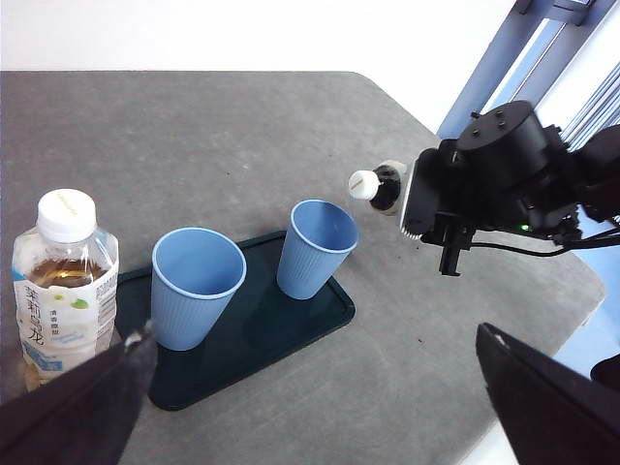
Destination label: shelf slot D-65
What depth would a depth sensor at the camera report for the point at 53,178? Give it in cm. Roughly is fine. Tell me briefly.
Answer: 54 cm or so.
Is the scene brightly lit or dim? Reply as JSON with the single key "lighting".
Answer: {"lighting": "bright"}
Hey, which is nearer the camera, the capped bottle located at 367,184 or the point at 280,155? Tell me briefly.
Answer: The capped bottle located at 367,184, I think.
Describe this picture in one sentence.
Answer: A black robot gripper reaches over a grey table holding a white-capped bottle of amber liquid and a dark tray with two blue cups on it.
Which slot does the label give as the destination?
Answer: The label gives slot D-65.
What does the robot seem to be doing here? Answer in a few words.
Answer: Handling cups on a tray
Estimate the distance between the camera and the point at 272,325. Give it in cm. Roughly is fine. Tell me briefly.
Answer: Depth: 51 cm.
